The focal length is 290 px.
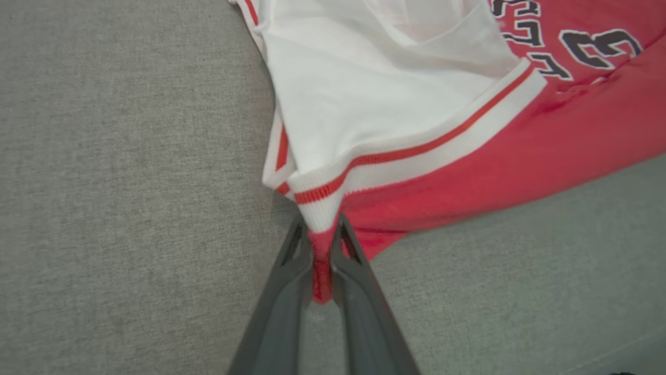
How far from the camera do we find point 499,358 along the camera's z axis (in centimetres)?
13.7

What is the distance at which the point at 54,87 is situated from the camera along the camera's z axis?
0.14 m

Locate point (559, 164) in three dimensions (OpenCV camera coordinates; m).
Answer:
(0.122, -0.013, 0.159)

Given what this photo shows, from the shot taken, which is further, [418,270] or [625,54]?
[625,54]

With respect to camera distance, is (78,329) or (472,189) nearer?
(78,329)

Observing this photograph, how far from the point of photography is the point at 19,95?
13.1 centimetres

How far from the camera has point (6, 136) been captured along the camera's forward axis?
12.3 cm

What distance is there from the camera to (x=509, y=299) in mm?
144

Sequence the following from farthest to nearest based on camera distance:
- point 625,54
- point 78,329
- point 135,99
point 625,54 → point 135,99 → point 78,329

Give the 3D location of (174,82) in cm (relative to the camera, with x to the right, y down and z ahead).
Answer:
(-8.1, -5.3, 14.5)

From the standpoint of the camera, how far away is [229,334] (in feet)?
0.38

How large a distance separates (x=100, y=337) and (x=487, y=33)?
23.1cm

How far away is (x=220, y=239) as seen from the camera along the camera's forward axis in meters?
0.12

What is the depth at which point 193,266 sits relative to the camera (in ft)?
0.40

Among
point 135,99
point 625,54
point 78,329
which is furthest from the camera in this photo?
point 625,54

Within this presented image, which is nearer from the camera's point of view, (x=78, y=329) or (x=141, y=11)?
(x=78, y=329)

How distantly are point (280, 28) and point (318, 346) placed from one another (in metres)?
0.15

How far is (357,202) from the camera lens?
0.13 meters

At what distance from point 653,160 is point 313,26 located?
23.5cm

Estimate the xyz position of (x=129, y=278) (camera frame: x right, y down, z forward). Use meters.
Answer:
(-0.082, 0.036, 0.115)

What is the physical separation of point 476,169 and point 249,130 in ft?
0.38

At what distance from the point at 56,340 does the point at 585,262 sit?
0.810 feet

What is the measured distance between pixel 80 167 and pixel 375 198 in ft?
0.43
